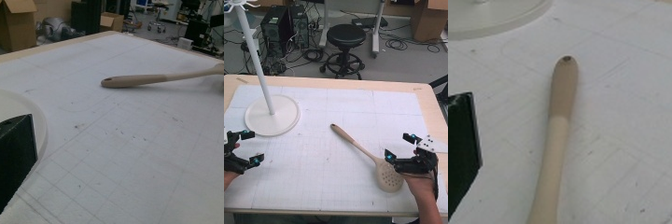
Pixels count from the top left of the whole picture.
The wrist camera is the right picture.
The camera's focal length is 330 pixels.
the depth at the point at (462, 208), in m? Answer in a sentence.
The range from the camera to the point at (462, 208) is 0.222 m.
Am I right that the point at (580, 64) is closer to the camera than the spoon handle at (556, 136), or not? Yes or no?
No
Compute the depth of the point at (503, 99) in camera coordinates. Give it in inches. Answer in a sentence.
In this image, the depth of the point at (503, 99) is roughly 12.3 in.
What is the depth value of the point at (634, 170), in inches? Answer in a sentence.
From where the picture was taken, the point at (634, 170) is about 8.8 in away.
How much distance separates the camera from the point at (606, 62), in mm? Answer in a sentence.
From the lens, the point at (606, 62) is about 337 mm away.
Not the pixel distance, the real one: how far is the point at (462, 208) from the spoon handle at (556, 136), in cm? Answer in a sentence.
Measured in 3D, the distance from the point at (462, 208) to the spoon handle at (556, 136) is 7.7 cm.
